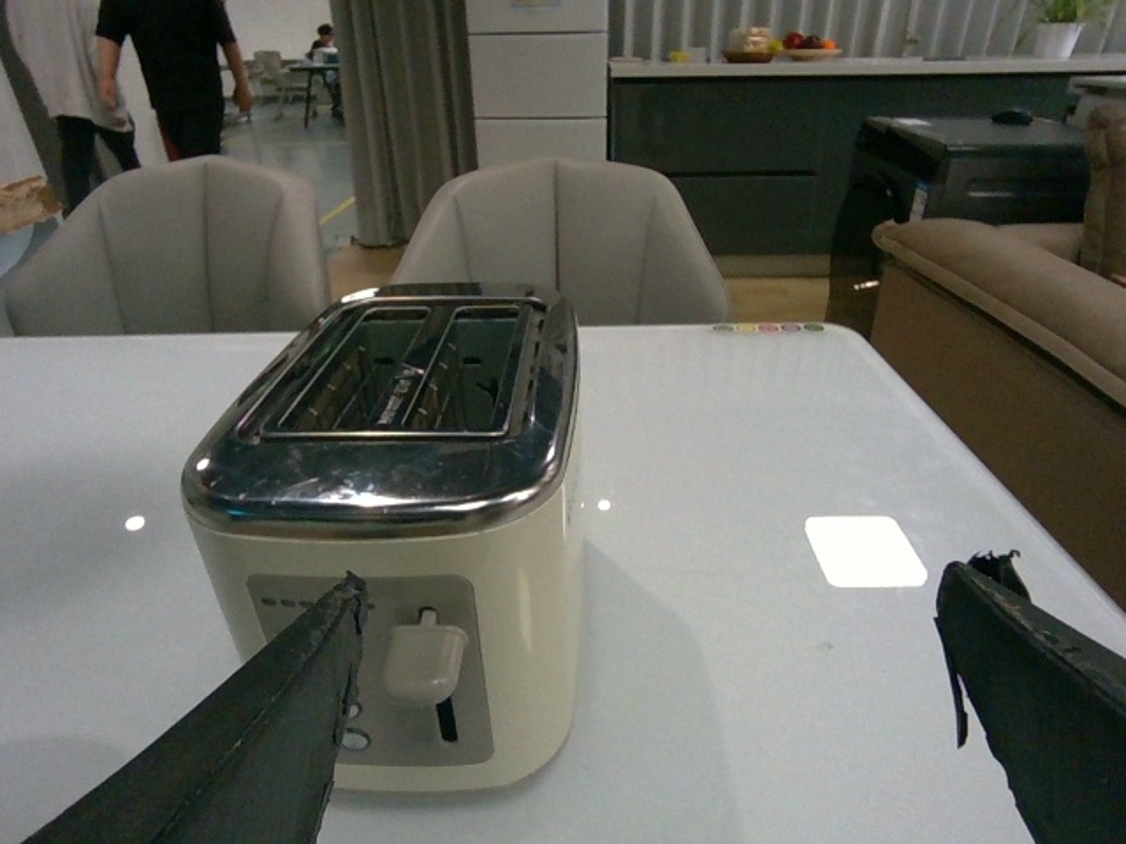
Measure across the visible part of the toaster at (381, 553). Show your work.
Physical size ≈ 27.4 cm
Edges: (381, 289), (381, 790)
Size in pixels = 790 - 289 = 501 px
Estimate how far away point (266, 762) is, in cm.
7.4
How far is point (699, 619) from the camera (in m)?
0.451
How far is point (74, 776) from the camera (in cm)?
36.5
